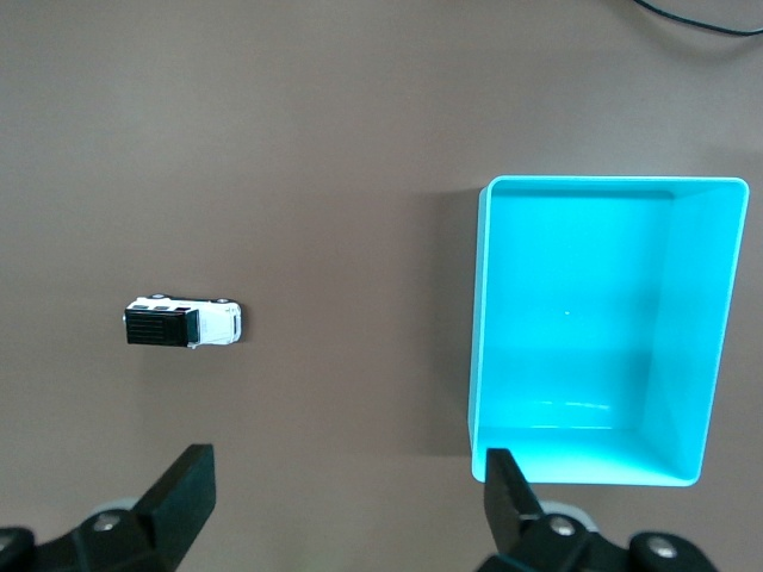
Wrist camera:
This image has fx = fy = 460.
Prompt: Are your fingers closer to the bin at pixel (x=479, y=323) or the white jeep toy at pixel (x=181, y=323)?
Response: The bin sits closer.

